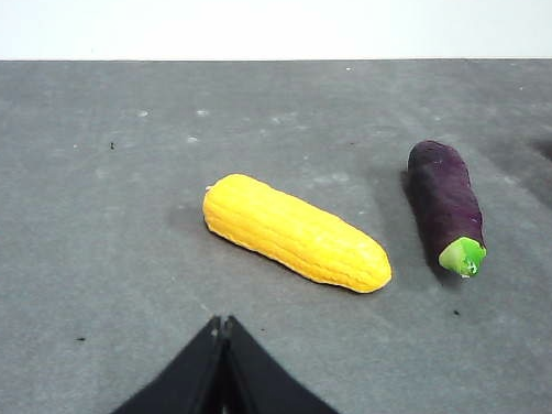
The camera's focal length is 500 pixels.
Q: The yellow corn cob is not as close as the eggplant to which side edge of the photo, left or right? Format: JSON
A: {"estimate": "right"}
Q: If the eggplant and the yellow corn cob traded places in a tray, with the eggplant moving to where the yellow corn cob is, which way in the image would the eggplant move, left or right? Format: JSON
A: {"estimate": "left"}
